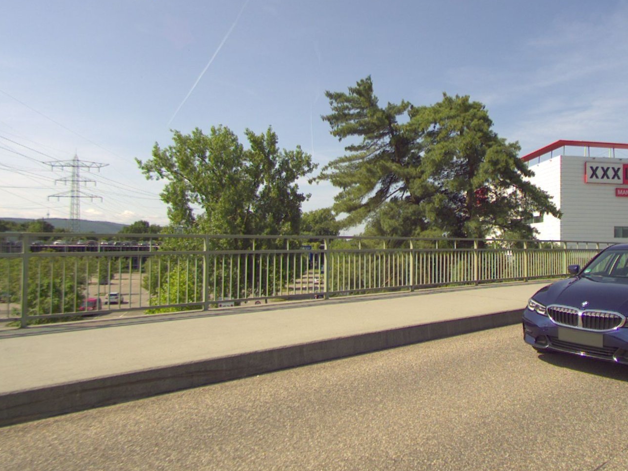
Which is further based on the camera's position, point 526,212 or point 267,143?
point 267,143

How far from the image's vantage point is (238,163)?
168ft

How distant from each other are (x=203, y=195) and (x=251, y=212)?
4.64 meters

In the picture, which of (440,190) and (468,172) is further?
(440,190)

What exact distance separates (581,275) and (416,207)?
15.1 m

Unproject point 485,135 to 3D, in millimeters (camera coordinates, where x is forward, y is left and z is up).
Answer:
(20637, -7495, 4207)

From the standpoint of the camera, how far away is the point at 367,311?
787 cm

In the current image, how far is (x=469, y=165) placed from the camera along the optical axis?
75.7ft

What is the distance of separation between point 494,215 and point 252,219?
34779 millimetres

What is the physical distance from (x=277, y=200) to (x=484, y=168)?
34.2m

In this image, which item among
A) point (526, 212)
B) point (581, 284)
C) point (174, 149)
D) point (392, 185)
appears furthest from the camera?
point (174, 149)

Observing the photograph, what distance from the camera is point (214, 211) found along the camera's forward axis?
4329 centimetres

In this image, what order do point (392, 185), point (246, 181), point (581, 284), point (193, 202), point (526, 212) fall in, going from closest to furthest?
point (581, 284) < point (526, 212) < point (392, 185) < point (193, 202) < point (246, 181)

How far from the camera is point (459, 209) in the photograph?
22.0 m

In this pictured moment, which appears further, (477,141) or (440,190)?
(440,190)

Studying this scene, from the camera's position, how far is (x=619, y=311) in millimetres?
4951

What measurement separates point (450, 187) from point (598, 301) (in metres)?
15.1

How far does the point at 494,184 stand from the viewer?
20732mm

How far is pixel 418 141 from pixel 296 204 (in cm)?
2598

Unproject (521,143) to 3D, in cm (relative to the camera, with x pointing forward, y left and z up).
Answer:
(1938, -853, 367)

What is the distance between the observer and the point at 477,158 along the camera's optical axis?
20.3 meters

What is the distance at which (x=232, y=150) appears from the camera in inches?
1944

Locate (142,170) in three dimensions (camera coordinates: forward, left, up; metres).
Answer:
(46.78, 15.79, 5.76)
